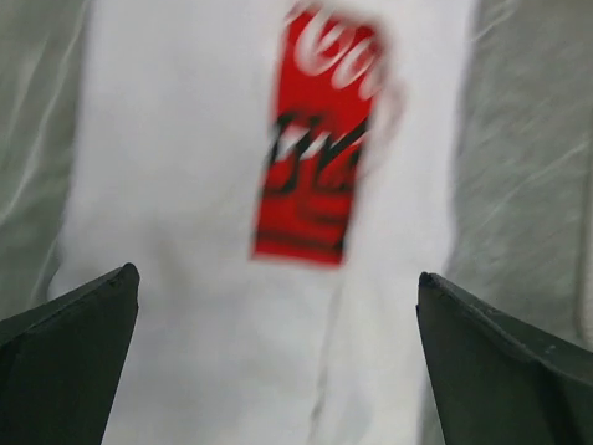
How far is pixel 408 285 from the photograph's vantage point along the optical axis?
1.220 ft

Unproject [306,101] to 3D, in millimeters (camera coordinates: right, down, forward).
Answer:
(6, -75, 301)

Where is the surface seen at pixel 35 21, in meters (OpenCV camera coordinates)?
(-0.113, -0.087, 0.209)

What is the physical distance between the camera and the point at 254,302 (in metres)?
0.29

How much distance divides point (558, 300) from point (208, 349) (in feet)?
1.39

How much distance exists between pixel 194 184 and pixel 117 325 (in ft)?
0.44

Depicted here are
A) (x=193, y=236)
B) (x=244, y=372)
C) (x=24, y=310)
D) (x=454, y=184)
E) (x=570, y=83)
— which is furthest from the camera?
(x=570, y=83)

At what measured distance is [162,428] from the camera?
0.844ft

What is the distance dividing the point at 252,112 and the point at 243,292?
10.4 cm

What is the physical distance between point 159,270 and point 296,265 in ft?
0.29

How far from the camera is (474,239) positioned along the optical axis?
422 millimetres

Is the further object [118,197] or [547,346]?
[118,197]

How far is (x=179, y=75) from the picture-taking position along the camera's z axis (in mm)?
250

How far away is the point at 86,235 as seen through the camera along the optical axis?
22.7 centimetres

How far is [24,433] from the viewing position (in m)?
0.09

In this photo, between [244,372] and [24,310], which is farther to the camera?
[244,372]

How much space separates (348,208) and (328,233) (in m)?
0.02

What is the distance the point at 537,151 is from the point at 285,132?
309 mm

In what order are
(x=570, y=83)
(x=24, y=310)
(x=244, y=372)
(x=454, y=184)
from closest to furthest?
(x=24, y=310)
(x=244, y=372)
(x=454, y=184)
(x=570, y=83)

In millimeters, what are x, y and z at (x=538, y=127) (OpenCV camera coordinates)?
(240, -94, 479)

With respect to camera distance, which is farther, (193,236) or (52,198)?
(193,236)

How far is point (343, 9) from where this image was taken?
314mm

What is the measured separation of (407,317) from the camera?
0.37m
